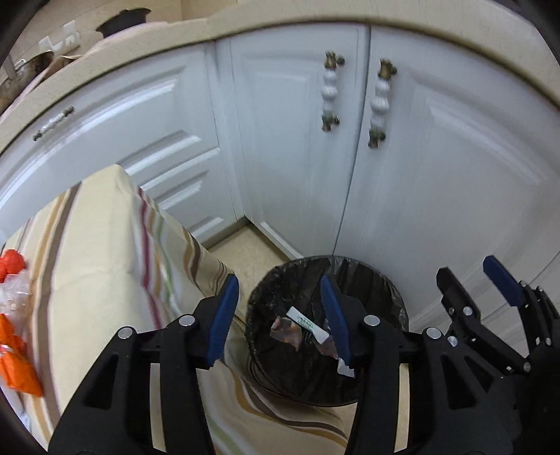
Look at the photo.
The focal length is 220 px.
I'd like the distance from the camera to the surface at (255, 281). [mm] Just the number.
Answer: 758
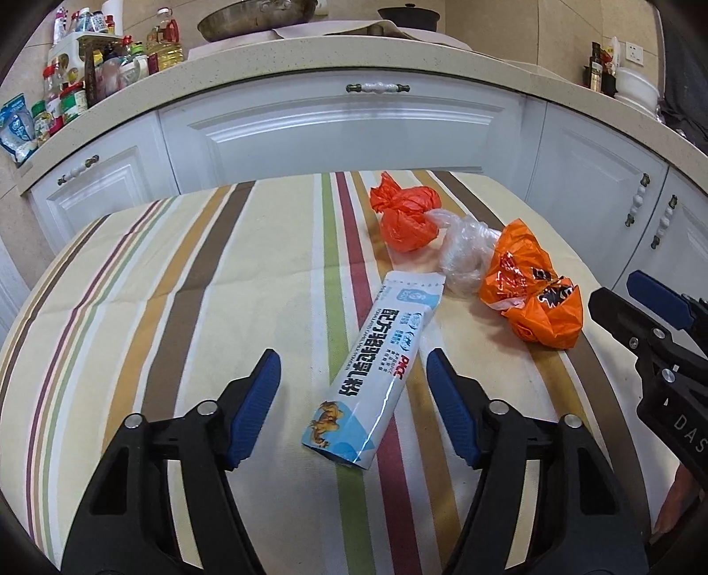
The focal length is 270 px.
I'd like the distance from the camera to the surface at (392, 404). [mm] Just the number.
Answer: 116
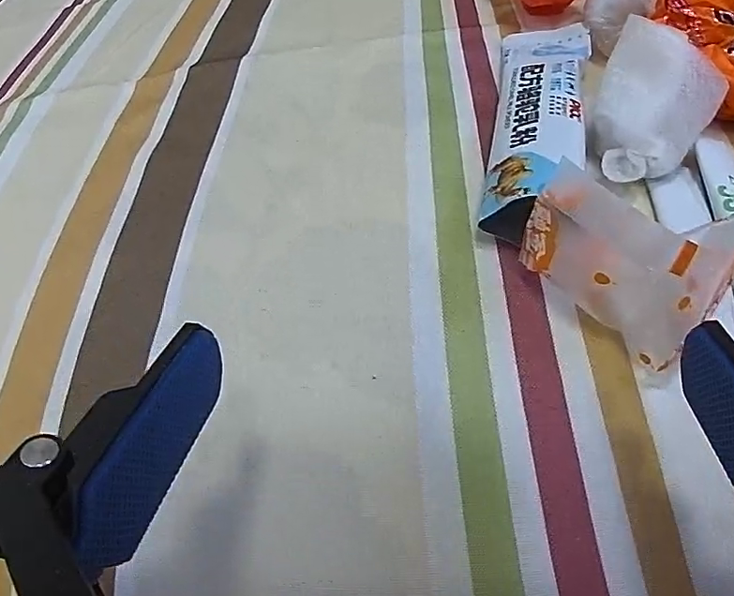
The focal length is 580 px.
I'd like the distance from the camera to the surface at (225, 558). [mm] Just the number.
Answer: 142
